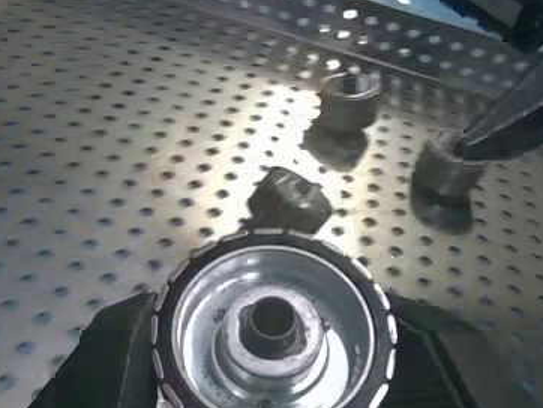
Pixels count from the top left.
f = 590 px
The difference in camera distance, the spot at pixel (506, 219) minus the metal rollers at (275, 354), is 25.1 centimetres.
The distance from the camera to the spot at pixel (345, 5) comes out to 43.3 centimetres.
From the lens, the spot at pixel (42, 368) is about 21.4 centimetres away.
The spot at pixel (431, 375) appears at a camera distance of 7.9 centimetres.
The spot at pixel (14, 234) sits 25.9 centimetres from the camera.
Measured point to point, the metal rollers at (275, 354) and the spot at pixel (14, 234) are 20.7 centimetres apart.
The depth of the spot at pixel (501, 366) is 7.8 centimetres.
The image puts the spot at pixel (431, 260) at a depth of 30.3 centimetres.
